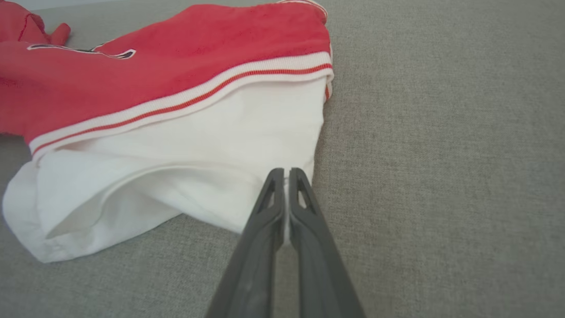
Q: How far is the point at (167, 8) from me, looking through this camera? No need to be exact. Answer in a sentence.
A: In camera coordinates, the point at (167, 8) has a depth of 0.29 m.
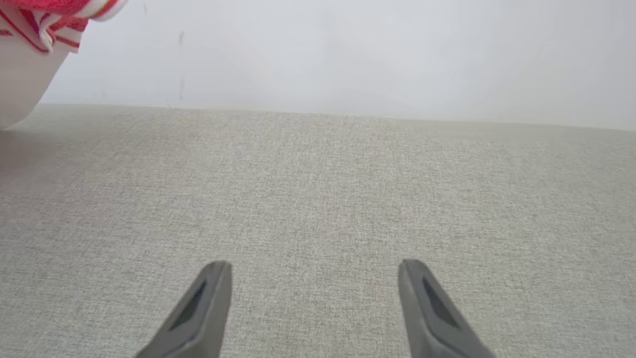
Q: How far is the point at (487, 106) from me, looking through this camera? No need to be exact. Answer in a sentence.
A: In camera coordinates, the point at (487, 106) has a depth of 0.51 m.
